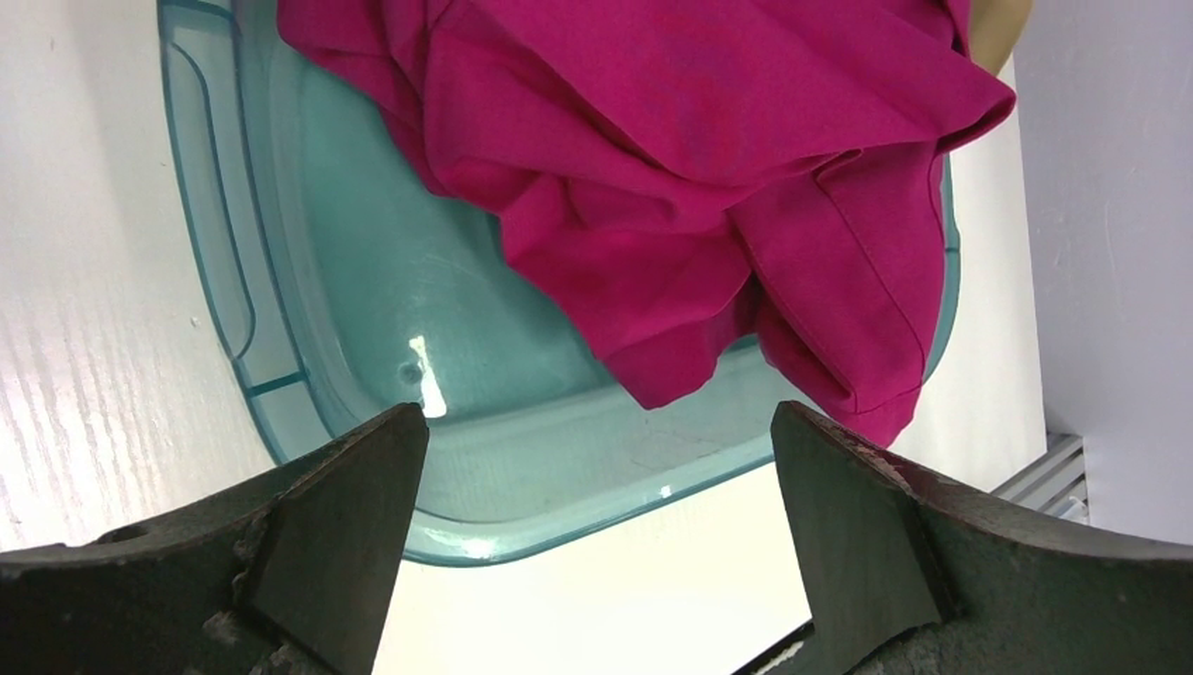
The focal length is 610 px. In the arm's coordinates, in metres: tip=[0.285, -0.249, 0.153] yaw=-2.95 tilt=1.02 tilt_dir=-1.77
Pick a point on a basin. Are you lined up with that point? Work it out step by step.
Basin: pixel (282, 350)
Where the gripper would land if lowered vertically: (431, 390)
Offset right in the picture ≈ -0.065 m
Offset up in the picture ≈ 0.017 m
Picture right, in the arm's axes = (cos(yaw), sin(yaw)) = (cos(-2.95), sin(-2.95)) = (-0.982, -0.190)
Picture up, in the arm's axes = (-sin(yaw), cos(yaw)) = (0.190, -0.982)
Move = offset right × picture right + offset up × picture up = -0.065 × (-0.982, -0.190) + 0.017 × (0.190, -0.982) = (0.067, -0.004) m
New position = tip + move = (0.285, -0.249) + (0.067, -0.004) = (0.352, -0.253) m
Distance to move = √(0.067² + (-0.004)²) = 0.067 m
Lined up (within 0.02 m)? 0.067 ≥ 0.02, so no
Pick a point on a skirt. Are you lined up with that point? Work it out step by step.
Skirt: pixel (675, 155)
Where the gripper would land if lowered vertically: (431, 390)
Offset right in the picture ≈ 0.081 m
Offset up in the picture ≈ 0.098 m
Picture right, in the arm's axes = (cos(yaw), sin(yaw)) = (cos(-2.95), sin(-2.95)) = (-0.982, -0.190)
Picture up, in the arm's axes = (-sin(yaw), cos(yaw)) = (0.190, -0.982)
Move = offset right × picture right + offset up × picture up = 0.081 × (-0.982, -0.190) + 0.098 × (0.190, -0.982) = (-0.061, -0.112) m
New position = tip + move = (0.285, -0.249) + (-0.061, -0.112) = (0.224, -0.361) m
Distance to move = √((-0.061)² + (-0.112)²) = 0.128 m
Lined up (within 0.02 m)? 0.128 ≥ 0.02, so no
